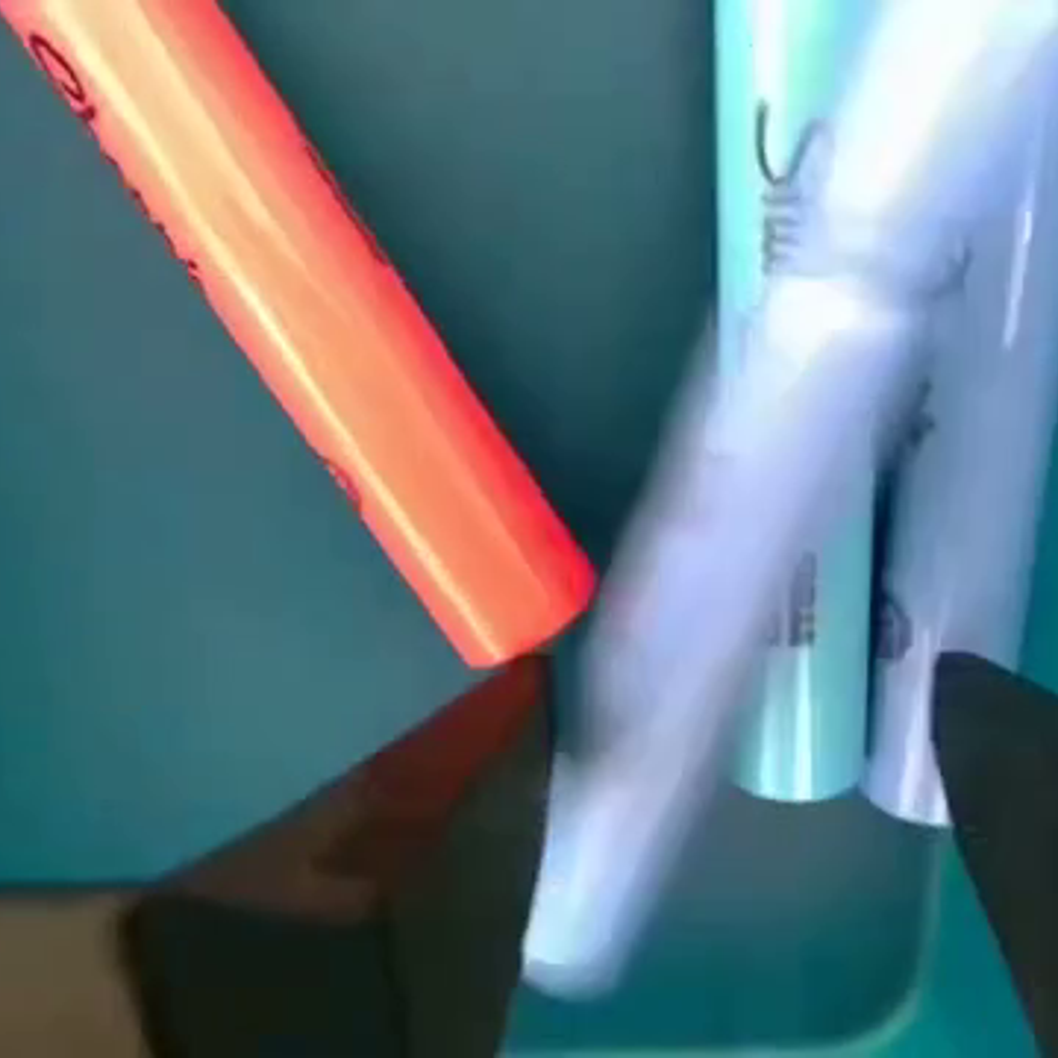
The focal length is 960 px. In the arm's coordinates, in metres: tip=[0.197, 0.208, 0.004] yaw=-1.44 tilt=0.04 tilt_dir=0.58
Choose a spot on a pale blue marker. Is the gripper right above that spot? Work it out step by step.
Pale blue marker: pixel (821, 442)
Where the gripper would land: (754, 702)
Error right in the image ≈ 0.006 m
Error up in the image ≈ 0.031 m
Image right, in the arm's axes = (cos(yaw), sin(yaw)) = (cos(-1.44), sin(-1.44)) = (0.130, -0.991)
Image up, in the arm's axes = (-sin(yaw), cos(yaw)) = (0.991, 0.130)
Move = error right * image right + error up * image up = 0.006 * (0.130, -0.991) + 0.031 * (0.991, 0.130) = (0.032, -0.002) m
Target = tip + move = (0.197, 0.208) + (0.032, -0.002) = (0.229, 0.206) m
Distance to move = sqrt(0.032^2 + (-0.002)^2) = 0.032 m
Lined up (within 0.02 m)? 0.032 >= 0.02, so no
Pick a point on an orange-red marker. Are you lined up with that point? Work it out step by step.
Orange-red marker: pixel (292, 339)
Where the gripper would land: (754, 702)
Error right in the image ≈ -0.047 m
Error up in the image ≈ 0.042 m
Image right, in the arm's axes = (cos(yaw), sin(yaw)) = (cos(-1.44), sin(-1.44)) = (0.130, -0.991)
Image up, in the arm's axes = (-sin(yaw), cos(yaw)) = (0.991, 0.130)
Move = error right * image right + error up * image up = -0.047 * (0.130, -0.991) + 0.042 * (0.991, 0.130) = (0.036, 0.052) m
Target = tip + move = (0.197, 0.208) + (0.036, 0.052) = (0.233, 0.260) m
Distance to move = sqrt(0.036^2 + 0.052^2) = 0.063 m
Lined up (within 0.02 m)? 0.063 >= 0.02, so no
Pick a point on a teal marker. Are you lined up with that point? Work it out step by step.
Teal marker: pixel (818, 695)
Where the gripper would land: (754, 702)
Error right in the image ≈ 0.007 m
Error up in the image ≈ 0.001 m
Image right, in the arm's axes = (cos(yaw), sin(yaw)) = (cos(-1.44), sin(-1.44)) = (0.130, -0.991)
Image up, in the arm's axes = (-sin(yaw), cos(yaw)) = (0.991, 0.130)
Move = error right * image right + error up * image up = 0.007 * (0.130, -0.991) + 0.001 * (0.991, 0.130) = (0.002, -0.007) m
Target = tip + move = (0.197, 0.208) + (0.002, -0.007) = (0.199, 0.201) m
Distance to move = sqrt(0.002^2 + (-0.007)^2) = 0.007 m
Lined up (within 0.02 m)? 0.007 < 0.02, so yes
